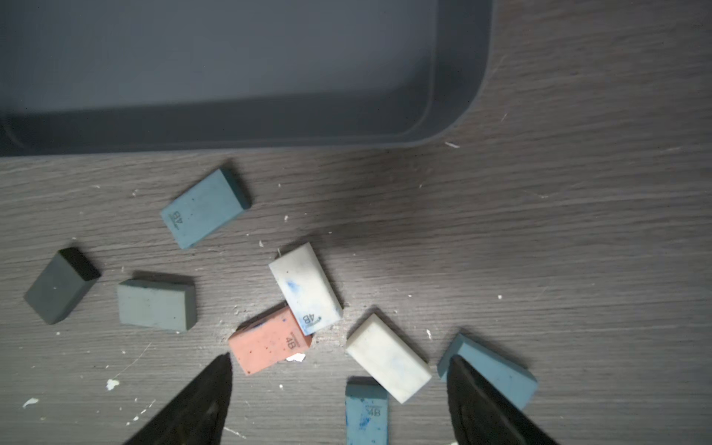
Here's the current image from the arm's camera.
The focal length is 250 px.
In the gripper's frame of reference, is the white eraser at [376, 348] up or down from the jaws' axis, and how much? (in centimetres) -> Go 3.2 cm down.
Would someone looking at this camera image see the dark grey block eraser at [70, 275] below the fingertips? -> No.
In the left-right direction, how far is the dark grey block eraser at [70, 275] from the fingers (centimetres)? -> About 17.5 cm left.
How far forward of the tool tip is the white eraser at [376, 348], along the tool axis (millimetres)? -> About 33 mm.
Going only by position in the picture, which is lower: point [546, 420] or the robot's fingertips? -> In the picture, point [546, 420] appears lower than the robot's fingertips.
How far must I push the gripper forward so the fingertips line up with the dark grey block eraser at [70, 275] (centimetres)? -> Something like 6.4 cm.
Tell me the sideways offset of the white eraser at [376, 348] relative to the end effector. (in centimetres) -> 1.7 cm right, roughly.
